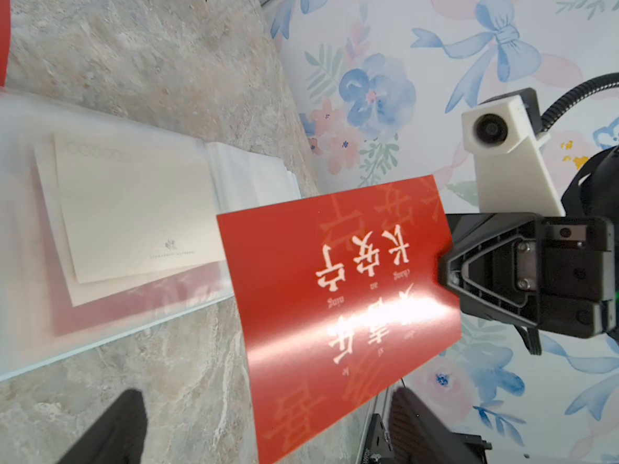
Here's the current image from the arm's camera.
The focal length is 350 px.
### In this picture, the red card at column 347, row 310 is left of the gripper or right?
Looks like right.

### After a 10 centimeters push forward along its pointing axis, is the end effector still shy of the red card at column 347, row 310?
No.

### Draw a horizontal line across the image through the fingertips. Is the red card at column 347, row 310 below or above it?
The red card at column 347, row 310 appears above the fingertips in the image.

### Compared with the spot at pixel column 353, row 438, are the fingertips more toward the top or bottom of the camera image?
The fingertips are nearer the top of the camera image than the spot at pixel column 353, row 438.

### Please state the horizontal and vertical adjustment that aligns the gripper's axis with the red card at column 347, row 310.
Go 3.5 centimeters to the right and 2.3 centimeters down.

